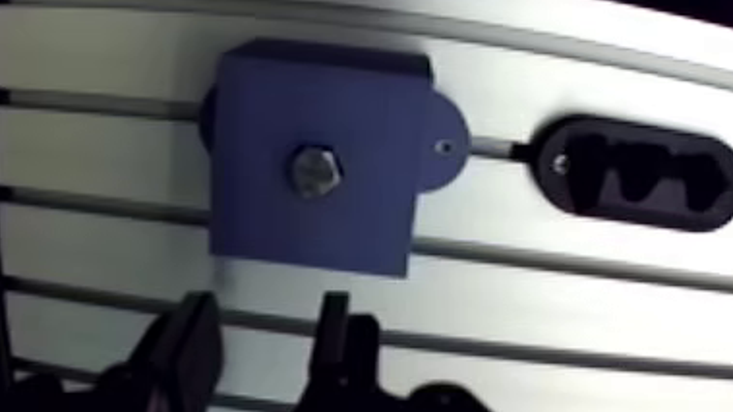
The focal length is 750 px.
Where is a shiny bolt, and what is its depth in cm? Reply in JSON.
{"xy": [312, 169], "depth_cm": 25.7}
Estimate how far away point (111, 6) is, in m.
0.306
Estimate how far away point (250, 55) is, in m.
0.254
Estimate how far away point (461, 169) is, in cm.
32.3
